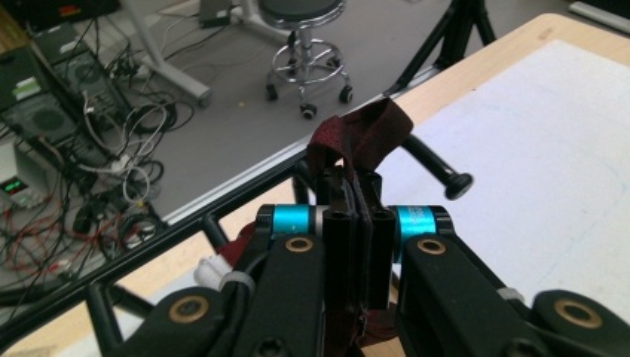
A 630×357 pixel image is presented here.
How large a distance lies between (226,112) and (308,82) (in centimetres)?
40.0

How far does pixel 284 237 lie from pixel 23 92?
1362mm

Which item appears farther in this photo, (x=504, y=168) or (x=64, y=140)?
(x=64, y=140)

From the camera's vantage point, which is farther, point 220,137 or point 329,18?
point 220,137

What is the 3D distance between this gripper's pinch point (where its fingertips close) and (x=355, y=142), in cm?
2.5

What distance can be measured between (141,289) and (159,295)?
0.072 ft

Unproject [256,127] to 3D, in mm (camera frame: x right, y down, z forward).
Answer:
(-255, -221, 1395)

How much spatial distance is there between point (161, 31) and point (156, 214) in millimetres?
1354

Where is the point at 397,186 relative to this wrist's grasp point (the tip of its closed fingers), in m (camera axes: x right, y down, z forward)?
(0.081, 0.002, 0.243)

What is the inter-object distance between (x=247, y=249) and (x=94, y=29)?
2.570 metres

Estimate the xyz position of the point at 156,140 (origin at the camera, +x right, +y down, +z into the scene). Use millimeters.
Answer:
(-680, -162, 1379)

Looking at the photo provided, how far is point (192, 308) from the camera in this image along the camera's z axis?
5.7cm

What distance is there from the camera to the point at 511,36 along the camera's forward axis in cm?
54.9

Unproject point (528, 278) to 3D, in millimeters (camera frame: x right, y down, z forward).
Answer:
(191, 90, 286)

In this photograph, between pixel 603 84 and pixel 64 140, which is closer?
pixel 603 84

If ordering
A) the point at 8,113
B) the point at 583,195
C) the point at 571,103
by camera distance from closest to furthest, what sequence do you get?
the point at 583,195
the point at 571,103
the point at 8,113

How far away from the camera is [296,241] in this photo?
2.91 inches

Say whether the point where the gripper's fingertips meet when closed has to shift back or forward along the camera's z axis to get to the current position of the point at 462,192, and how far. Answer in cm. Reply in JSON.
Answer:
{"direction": "forward", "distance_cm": 1.8}

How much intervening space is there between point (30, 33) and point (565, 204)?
268.4 centimetres

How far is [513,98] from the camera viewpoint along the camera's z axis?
0.427 meters

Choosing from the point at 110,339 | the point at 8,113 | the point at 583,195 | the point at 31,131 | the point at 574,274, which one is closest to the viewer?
the point at 110,339

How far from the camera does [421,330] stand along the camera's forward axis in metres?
0.069

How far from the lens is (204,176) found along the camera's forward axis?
1258 mm

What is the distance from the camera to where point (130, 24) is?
205.0 cm

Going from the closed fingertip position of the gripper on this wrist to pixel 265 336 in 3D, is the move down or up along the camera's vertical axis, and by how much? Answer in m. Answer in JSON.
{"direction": "down", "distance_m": 0.017}

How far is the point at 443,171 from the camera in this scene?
13.4cm

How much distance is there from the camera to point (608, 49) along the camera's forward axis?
0.505 m
